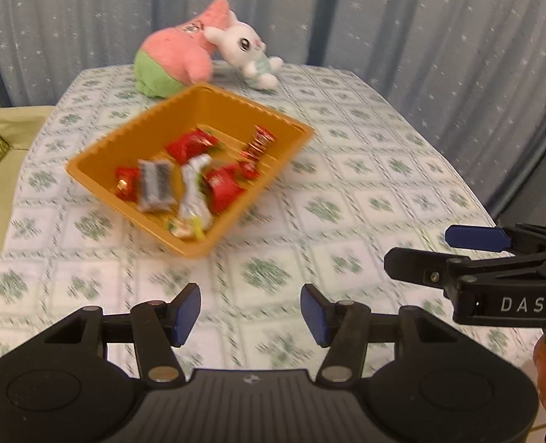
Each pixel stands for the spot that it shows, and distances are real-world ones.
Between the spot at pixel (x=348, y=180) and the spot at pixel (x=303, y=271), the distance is 18.9 cm.
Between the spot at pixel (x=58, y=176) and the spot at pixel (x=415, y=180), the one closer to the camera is the spot at pixel (x=58, y=176).
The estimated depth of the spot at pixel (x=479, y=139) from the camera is 104.9 cm.
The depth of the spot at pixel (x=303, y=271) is 33.5 cm.
